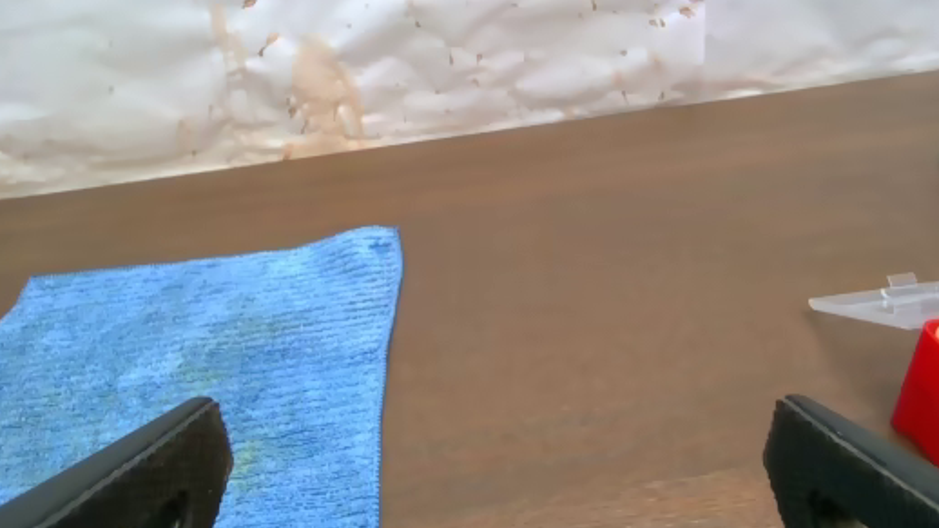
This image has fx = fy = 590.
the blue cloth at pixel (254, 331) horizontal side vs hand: left
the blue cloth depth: 38.4 centimetres
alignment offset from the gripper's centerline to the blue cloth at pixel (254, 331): 16.5 centimetres left, then 16.5 centimetres down
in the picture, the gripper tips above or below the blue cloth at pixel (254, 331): below
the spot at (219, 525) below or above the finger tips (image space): below
